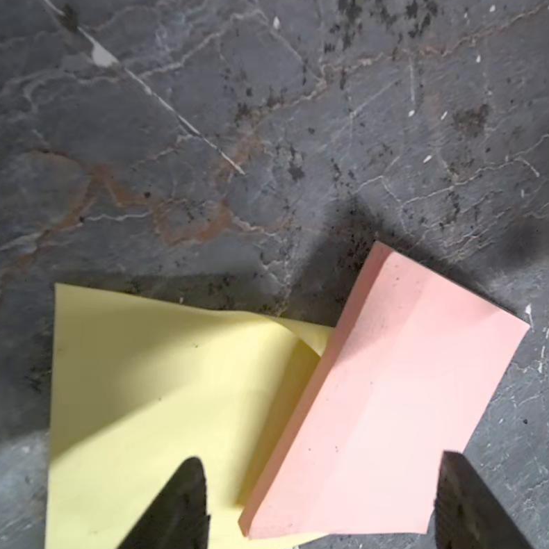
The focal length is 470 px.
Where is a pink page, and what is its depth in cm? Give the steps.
Location: (424, 345)
Edges: (326, 533), (452, 283)
Span in the image = sqrt((452 - 326)**2 + (533 - 283)**2) = 280 px
True span ~ 7.5 cm
Distance = focal length * true span / span in the image = 470 * 7.5 / 280 = 12.6 cm
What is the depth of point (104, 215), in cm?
9.5
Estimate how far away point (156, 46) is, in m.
0.092
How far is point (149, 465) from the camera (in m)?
0.110
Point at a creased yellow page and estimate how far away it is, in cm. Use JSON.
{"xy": [174, 383], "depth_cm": 10.8}
